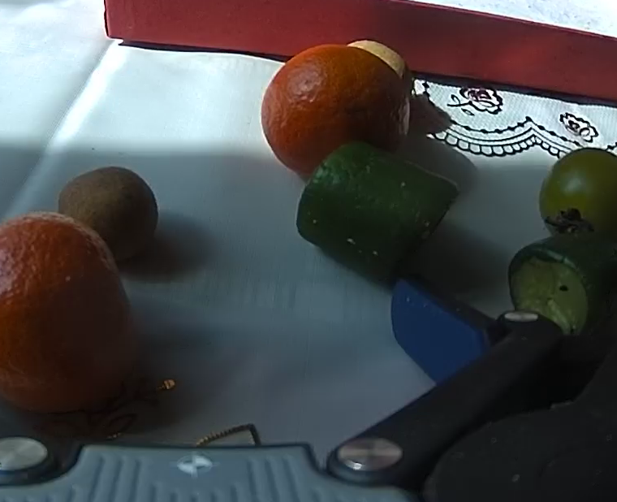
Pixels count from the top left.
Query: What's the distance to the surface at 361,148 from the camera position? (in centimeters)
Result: Looks like 16.2cm.
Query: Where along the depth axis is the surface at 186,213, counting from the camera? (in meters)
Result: Looks like 0.178m.
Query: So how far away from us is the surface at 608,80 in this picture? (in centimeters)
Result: It's about 24.2cm away.
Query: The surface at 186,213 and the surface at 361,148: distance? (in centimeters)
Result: The distance is about 5.6cm.
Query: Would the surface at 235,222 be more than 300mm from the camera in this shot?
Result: no
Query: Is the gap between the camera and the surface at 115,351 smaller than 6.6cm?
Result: no
